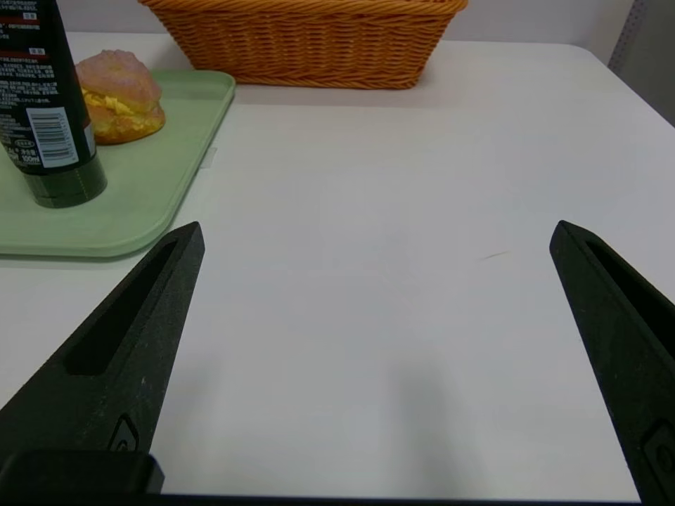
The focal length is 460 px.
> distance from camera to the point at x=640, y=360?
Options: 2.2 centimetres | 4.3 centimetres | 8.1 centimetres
8.1 centimetres
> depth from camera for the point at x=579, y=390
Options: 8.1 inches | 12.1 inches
8.1 inches
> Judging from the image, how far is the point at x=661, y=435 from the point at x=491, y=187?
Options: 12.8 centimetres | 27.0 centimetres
27.0 centimetres
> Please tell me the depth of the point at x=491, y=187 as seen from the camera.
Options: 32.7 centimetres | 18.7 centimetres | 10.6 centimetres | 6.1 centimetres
32.7 centimetres
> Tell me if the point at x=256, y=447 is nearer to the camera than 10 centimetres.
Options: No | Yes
No
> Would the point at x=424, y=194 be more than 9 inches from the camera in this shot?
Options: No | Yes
Yes
